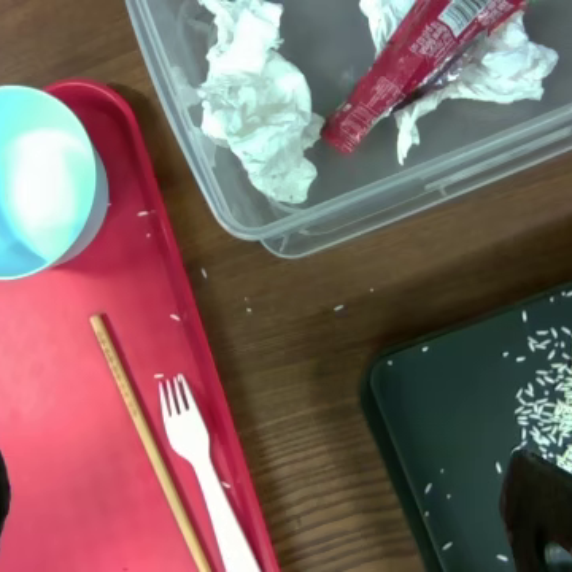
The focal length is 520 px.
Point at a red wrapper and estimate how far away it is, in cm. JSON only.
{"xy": [418, 65], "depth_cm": 29.1}
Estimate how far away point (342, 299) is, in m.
0.327
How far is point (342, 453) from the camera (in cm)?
32.3
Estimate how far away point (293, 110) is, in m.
0.297
